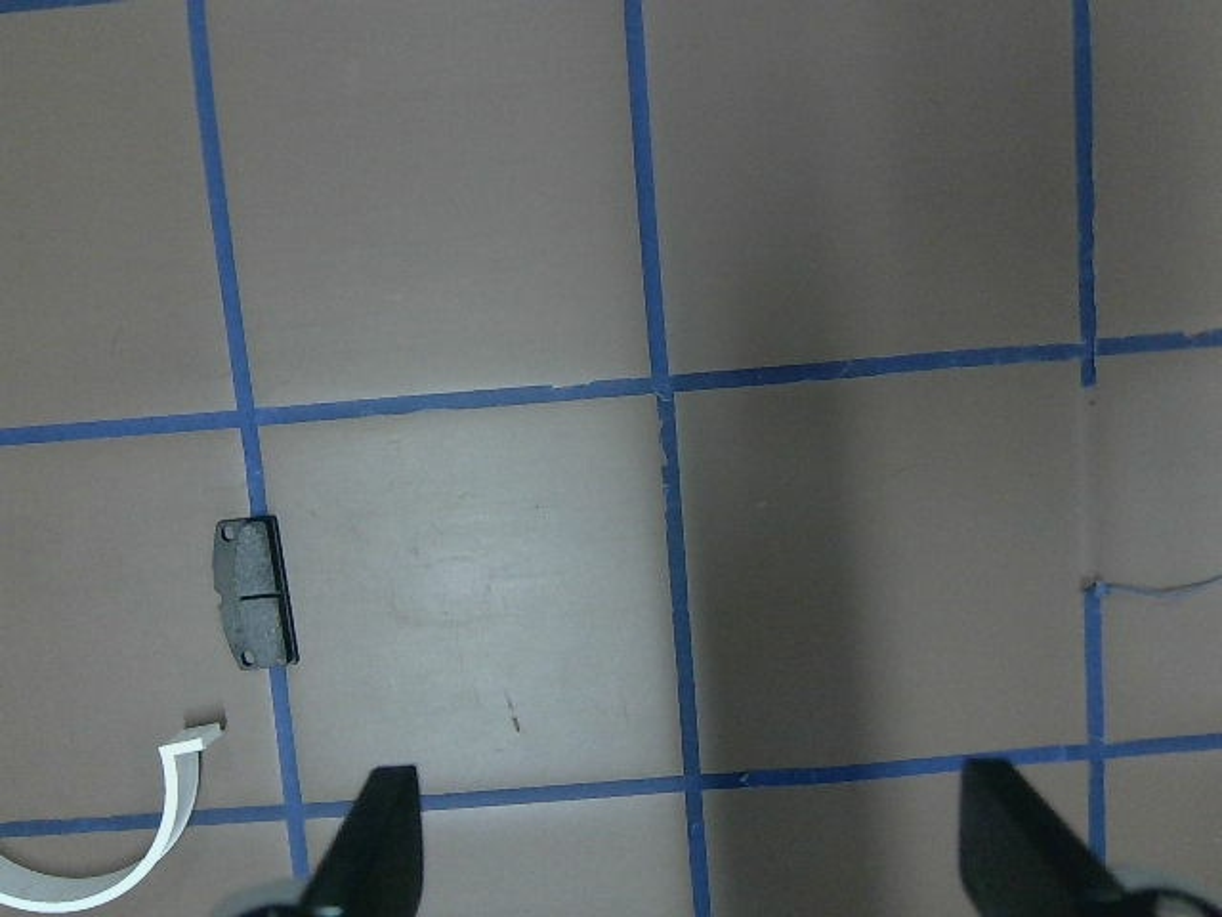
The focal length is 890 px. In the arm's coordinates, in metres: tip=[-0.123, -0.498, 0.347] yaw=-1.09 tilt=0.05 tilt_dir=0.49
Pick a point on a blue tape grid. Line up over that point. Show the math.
Blue tape grid: pixel (663, 383)
Where the gripper would land: (643, 523)
Error right in the image ~ 0.013 m
Error up in the image ~ 0.081 m
Image right, in the arm's axes = (cos(yaw), sin(yaw)) = (cos(-1.09), sin(-1.09)) = (0.462, -0.887)
Image up, in the arm's axes = (-sin(yaw), cos(yaw)) = (0.887, 0.462)
Move = error right * image right + error up * image up = 0.013 * (0.462, -0.887) + 0.081 * (0.887, 0.462) = (0.078, 0.026) m
Goal = tip + move = (-0.123, -0.498) + (0.078, 0.026) = (-0.045, -0.472) m
Distance to move = sqrt(0.078**2 + 0.026**2) = 0.082 m
Lined up before moving (within 0.02 m)? 0.082 >= 0.02, so no
